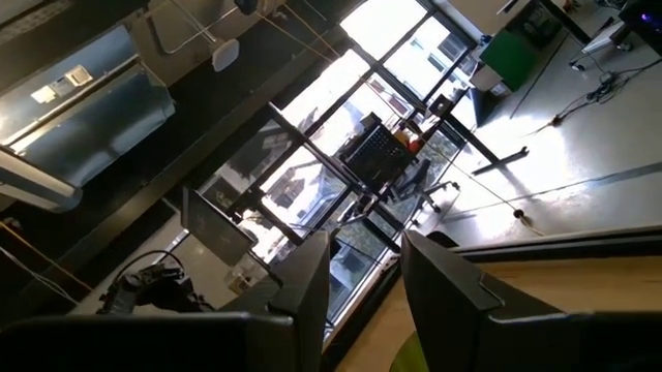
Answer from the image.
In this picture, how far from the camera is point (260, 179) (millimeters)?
That's 3557mm.
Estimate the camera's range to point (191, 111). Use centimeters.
About 339.7cm from the camera.
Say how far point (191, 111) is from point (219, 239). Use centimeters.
I get 248.8cm.
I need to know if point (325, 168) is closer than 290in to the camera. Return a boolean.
true
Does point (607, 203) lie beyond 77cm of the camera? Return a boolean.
true
